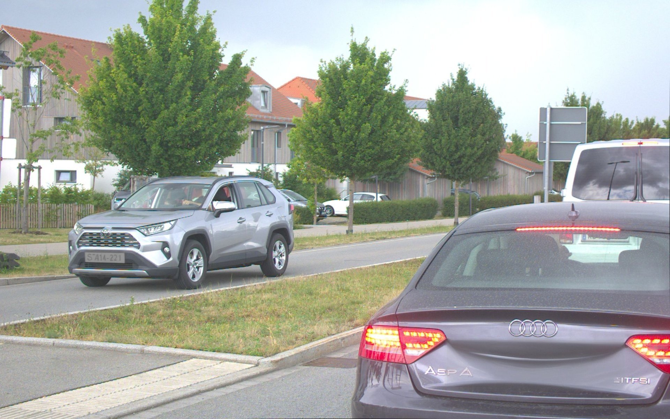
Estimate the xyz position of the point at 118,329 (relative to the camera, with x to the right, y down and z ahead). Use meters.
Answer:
(-2.15, 1.23, 11.96)

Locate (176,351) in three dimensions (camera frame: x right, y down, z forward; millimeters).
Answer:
(-1343, 1247, 10274)

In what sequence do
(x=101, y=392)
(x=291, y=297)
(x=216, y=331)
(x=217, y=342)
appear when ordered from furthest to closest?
(x=291, y=297), (x=216, y=331), (x=217, y=342), (x=101, y=392)

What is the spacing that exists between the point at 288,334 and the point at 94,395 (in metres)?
2.93

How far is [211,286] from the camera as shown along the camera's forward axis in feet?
57.3

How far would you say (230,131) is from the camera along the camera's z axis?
30249mm

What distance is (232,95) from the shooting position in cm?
3066

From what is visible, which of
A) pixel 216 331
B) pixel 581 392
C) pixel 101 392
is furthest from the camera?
pixel 216 331

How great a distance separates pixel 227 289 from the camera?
56.7 feet

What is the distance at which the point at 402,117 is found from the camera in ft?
136

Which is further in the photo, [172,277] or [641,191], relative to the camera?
[172,277]

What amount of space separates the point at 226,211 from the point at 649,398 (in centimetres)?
1435

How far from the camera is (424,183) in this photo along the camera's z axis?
71.1 metres

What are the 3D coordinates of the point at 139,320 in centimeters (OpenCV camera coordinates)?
(-203, 120, 1257)

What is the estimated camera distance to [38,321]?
13.4 metres

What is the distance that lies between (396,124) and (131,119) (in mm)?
13031

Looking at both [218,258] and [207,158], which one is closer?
[218,258]

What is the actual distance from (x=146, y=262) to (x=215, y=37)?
49.5 feet

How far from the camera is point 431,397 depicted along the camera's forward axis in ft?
15.6

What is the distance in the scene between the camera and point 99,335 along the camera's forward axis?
11.2 m

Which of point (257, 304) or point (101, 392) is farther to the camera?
point (257, 304)

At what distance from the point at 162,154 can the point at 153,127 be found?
0.72 metres

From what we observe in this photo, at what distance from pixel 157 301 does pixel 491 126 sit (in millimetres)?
38179
